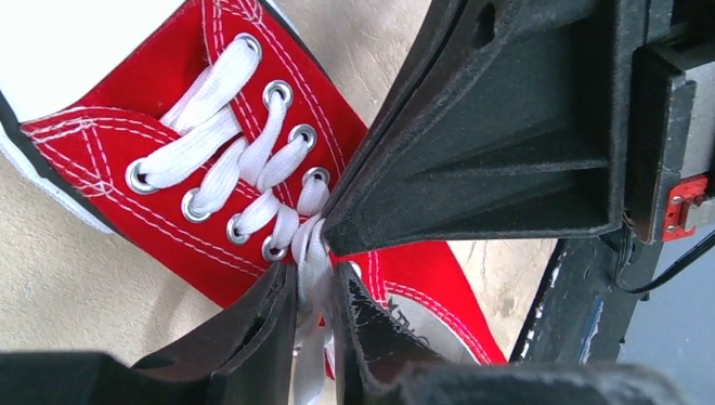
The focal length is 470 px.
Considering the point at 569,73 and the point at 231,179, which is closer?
the point at 569,73

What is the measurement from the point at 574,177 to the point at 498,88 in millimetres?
38

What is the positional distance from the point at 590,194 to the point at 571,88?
1.22 inches

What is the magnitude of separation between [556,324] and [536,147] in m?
0.241

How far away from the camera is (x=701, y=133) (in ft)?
0.307

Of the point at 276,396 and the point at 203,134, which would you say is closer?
the point at 276,396

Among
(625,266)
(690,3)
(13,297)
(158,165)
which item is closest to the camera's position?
(690,3)

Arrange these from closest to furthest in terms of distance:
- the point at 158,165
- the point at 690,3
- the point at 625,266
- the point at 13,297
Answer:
the point at 690,3
the point at 158,165
the point at 13,297
the point at 625,266

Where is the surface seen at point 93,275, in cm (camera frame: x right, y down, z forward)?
(-8.8, 2.4, 15.1)

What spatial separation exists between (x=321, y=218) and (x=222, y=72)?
2.09 inches

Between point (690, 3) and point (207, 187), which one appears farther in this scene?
point (207, 187)

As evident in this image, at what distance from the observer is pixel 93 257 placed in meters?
0.150

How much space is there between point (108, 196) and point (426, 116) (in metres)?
0.082

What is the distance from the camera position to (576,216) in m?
0.126

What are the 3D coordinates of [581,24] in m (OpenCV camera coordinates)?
(0.046, -0.036, 0.096)

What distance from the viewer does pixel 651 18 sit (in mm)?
83

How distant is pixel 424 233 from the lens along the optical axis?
5.39 inches

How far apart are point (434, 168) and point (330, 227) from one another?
3.5 centimetres

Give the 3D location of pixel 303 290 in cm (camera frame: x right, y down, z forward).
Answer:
(-1.7, 2.7, 14.2)

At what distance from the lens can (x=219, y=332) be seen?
8.6 centimetres

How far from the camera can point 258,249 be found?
0.141 meters

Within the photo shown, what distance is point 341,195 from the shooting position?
137 millimetres

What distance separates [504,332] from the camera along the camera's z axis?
0.955ft
